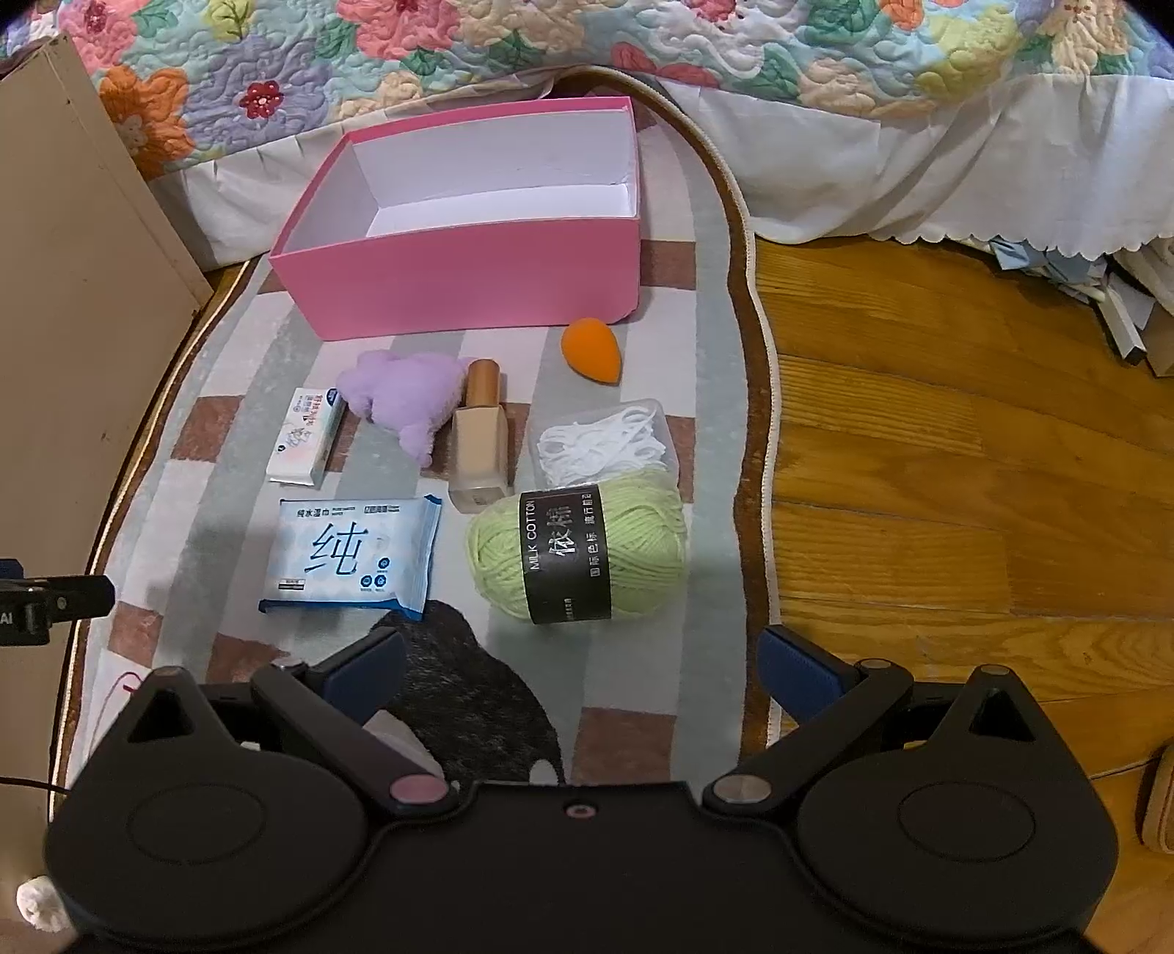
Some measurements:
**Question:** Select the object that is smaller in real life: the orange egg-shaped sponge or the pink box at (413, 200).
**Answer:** The orange egg-shaped sponge

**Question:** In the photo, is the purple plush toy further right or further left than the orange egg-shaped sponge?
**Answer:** Left

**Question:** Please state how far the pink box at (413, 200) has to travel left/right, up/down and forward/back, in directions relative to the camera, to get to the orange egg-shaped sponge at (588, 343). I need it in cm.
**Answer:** 18.4 centimeters right / 21.3 centimeters down / 12.7 centimeters back

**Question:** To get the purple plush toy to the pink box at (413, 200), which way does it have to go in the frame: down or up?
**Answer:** Up

